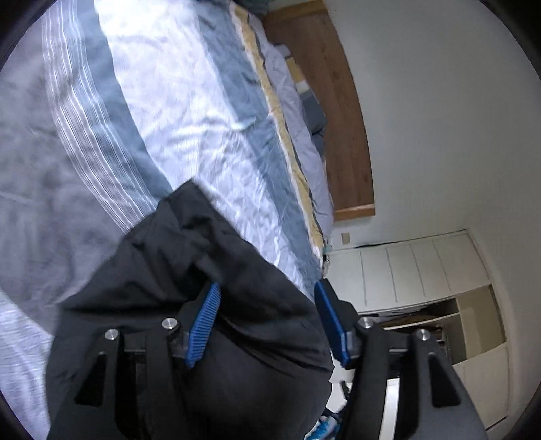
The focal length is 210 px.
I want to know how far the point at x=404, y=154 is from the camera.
roughly 1.33 meters
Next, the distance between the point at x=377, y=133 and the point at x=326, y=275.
roughly 1.40 meters
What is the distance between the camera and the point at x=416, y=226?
roughly 1.73 meters
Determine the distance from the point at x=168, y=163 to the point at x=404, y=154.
roughly 1.69 meters
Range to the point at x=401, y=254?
roughly 1.80 meters
